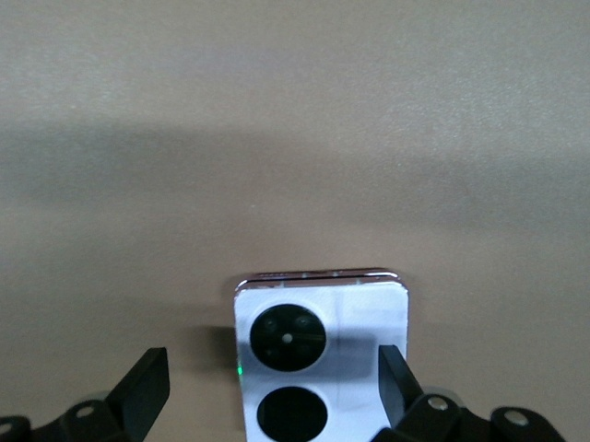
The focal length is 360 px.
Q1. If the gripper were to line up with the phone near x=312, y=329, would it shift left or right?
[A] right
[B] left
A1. [A]

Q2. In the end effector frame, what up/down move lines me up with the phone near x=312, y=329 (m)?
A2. 0.019 m up

